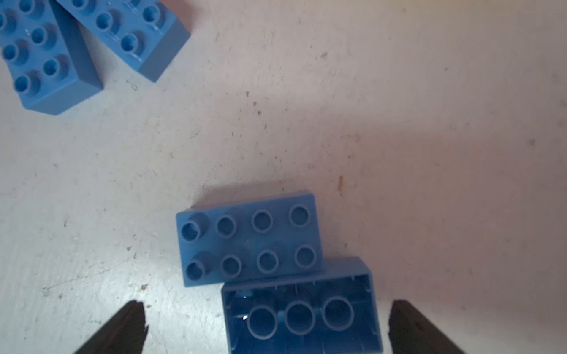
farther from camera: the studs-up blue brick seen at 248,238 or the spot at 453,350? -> studs-up blue brick seen at 248,238
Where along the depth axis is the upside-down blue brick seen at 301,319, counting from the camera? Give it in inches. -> 5
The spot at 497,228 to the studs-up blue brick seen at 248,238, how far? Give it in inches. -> 5
